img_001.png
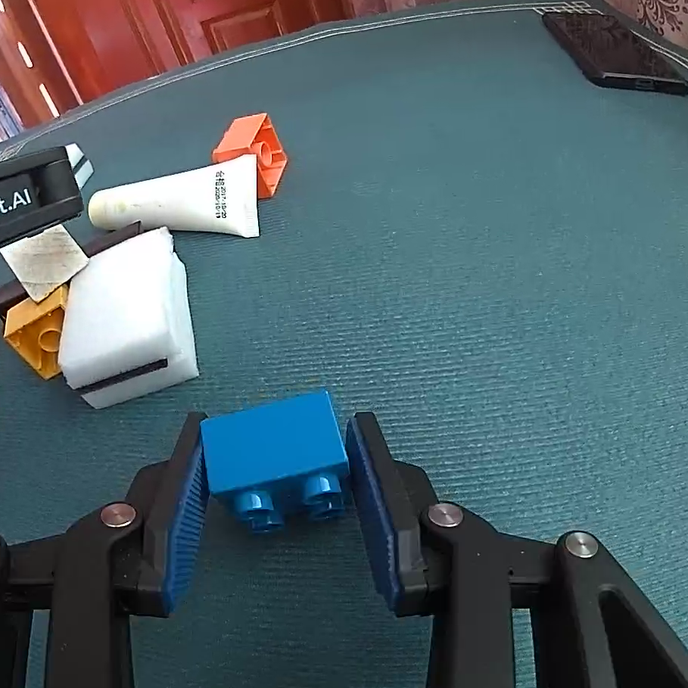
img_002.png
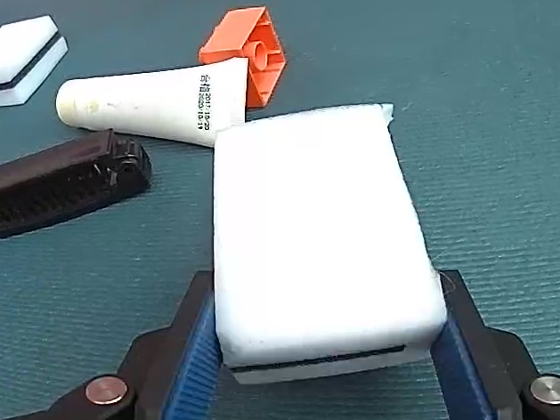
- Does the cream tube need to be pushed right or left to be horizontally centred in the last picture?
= right
